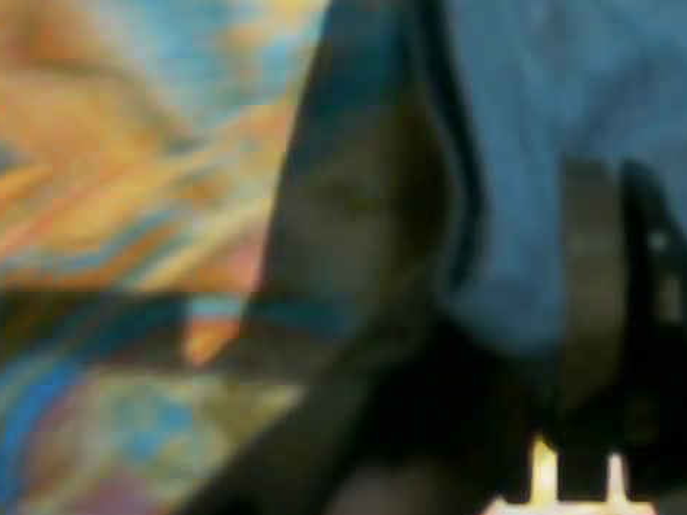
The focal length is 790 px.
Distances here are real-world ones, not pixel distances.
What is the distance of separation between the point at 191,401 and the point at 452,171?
0.067 metres

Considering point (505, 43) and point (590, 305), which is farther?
point (505, 43)

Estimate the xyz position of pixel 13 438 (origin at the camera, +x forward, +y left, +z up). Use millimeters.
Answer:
(168, 57, -33)

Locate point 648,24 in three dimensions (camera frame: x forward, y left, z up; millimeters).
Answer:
(153, -61, 48)

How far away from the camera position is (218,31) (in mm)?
163

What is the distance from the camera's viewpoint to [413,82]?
163mm

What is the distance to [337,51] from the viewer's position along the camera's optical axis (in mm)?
164

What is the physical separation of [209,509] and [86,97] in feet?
0.366

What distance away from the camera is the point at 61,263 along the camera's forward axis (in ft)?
0.546

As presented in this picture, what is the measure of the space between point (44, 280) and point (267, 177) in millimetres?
43

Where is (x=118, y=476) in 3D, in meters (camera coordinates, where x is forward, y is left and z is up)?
(0.169, 0.040, -0.042)

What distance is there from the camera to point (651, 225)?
3.77 inches

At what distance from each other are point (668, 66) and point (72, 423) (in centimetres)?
13.5

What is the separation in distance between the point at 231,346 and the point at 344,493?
10.0 cm

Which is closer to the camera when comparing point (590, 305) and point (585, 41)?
point (590, 305)

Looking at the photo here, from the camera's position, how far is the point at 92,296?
0.547 feet

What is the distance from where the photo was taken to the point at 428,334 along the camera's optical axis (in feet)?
0.293

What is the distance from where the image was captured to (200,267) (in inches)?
6.54

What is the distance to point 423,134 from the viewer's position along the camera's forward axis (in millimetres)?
165

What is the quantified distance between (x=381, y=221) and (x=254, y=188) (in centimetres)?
2.5
